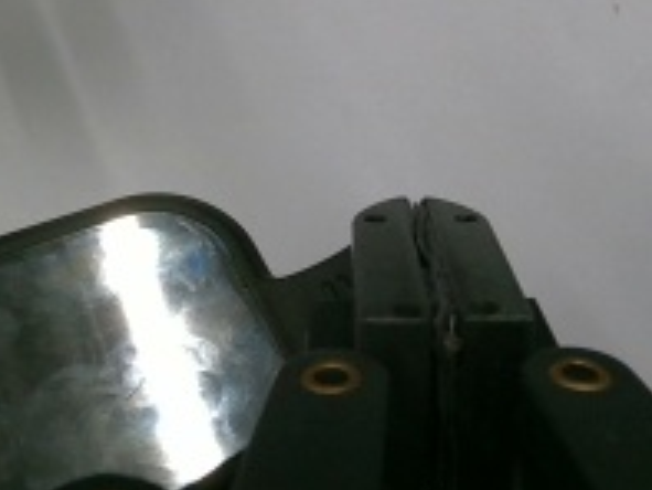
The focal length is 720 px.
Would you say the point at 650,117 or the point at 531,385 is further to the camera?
the point at 650,117

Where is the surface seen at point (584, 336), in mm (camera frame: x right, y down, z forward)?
(72, 25, 199)

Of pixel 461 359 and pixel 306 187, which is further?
pixel 306 187

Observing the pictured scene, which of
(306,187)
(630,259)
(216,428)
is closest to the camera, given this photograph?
(216,428)

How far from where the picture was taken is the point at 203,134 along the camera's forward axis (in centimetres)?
24.5

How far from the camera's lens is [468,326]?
2.99 inches

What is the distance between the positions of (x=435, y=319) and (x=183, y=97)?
192 millimetres

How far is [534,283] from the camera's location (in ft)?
0.680

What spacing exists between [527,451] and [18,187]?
0.717ft

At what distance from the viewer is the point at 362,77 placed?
0.805 ft

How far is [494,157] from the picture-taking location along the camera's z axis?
226 millimetres

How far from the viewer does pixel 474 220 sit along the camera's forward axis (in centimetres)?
10.1

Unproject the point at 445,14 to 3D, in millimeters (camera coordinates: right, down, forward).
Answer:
(43, -82, 251)

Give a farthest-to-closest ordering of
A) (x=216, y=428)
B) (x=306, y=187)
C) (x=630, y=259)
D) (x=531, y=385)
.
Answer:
1. (x=306, y=187)
2. (x=630, y=259)
3. (x=216, y=428)
4. (x=531, y=385)

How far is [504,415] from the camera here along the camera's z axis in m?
0.078

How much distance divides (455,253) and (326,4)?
19.4 cm

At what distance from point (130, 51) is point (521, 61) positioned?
14.0 centimetres

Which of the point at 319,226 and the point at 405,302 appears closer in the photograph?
the point at 405,302

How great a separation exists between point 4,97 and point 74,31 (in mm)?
36

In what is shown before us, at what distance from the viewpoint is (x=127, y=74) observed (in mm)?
260

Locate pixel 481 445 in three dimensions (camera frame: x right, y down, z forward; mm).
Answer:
(17, 22, 79)

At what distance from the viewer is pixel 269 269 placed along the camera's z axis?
0.220m
